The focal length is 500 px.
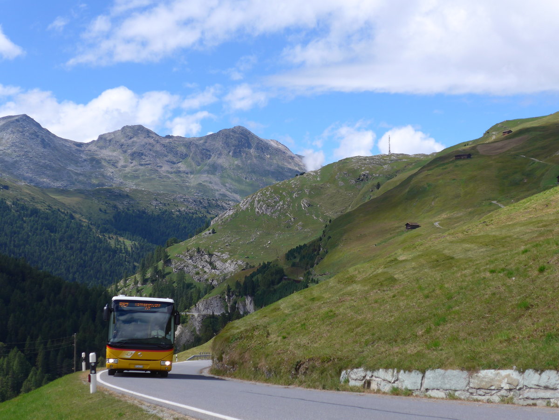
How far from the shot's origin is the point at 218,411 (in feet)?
56.7

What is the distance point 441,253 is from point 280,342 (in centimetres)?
2127

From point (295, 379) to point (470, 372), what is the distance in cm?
1353

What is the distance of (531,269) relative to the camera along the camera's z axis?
29.7m

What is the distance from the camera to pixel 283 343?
122 ft

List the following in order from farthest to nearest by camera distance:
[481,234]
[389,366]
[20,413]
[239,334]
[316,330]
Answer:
1. [481,234]
2. [239,334]
3. [316,330]
4. [20,413]
5. [389,366]

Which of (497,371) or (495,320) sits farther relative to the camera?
(495,320)

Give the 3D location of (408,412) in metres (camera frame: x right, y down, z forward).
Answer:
(4.08, 6.39, 15.73)

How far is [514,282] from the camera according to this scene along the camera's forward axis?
2862 cm

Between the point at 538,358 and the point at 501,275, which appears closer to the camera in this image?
the point at 538,358

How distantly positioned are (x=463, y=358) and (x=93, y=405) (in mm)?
16614

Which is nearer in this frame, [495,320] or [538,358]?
[538,358]

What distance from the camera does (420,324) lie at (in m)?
28.1

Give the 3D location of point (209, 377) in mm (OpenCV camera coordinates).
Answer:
(-5575, 13368, 39875)

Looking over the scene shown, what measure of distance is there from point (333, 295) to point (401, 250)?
18.5m

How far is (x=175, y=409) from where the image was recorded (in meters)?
18.7

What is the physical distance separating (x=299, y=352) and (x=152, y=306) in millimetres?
11521

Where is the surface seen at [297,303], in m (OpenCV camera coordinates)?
(1.95, 9.89, 52.75)

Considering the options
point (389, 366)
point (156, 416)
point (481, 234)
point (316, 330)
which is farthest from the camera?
point (481, 234)

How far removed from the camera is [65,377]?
4331 centimetres

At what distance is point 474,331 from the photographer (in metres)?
24.0

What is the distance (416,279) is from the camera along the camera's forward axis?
134 ft

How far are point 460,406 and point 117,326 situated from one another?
25449 mm
